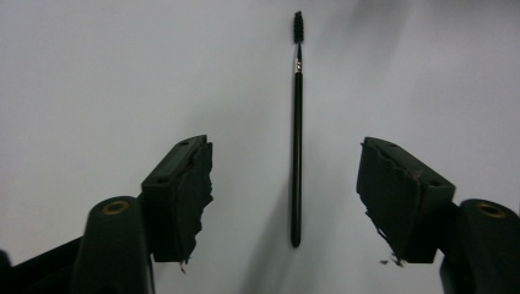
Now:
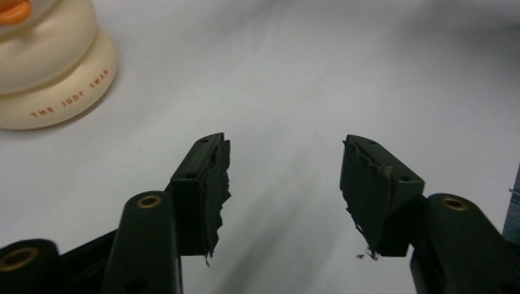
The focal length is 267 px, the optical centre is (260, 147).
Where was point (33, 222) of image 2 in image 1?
out of view
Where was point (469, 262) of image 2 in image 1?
on the gripper
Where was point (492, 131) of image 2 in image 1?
hidden
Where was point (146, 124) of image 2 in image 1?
out of view
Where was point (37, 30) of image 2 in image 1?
out of view
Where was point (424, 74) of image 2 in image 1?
[384, 129]
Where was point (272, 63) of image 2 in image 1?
hidden
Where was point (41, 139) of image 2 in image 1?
out of view
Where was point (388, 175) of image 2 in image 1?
on the gripper
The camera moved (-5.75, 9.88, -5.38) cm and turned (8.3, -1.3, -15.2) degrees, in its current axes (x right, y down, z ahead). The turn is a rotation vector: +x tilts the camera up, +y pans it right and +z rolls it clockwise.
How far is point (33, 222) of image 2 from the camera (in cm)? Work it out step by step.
Match in image 1: out of view, so can't triangulate
Estimated depth ≈ 15.3 cm
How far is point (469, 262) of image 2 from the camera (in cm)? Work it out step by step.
Match in image 1: it moves with the camera, so can't triangulate
Estimated depth ≈ 5.1 cm
